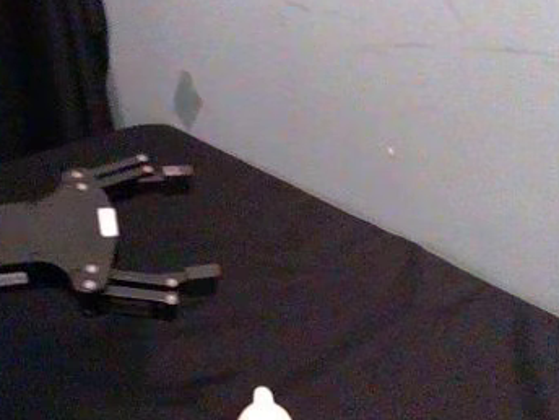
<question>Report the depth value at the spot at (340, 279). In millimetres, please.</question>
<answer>522</answer>
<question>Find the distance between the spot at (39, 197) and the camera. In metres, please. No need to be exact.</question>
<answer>0.69</answer>
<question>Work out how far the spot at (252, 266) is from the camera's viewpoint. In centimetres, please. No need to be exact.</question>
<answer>54</answer>
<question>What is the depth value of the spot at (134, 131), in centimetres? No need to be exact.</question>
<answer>84</answer>
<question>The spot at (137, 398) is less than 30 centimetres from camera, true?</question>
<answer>No</answer>
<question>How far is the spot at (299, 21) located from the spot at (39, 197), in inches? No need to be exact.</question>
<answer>13</answer>
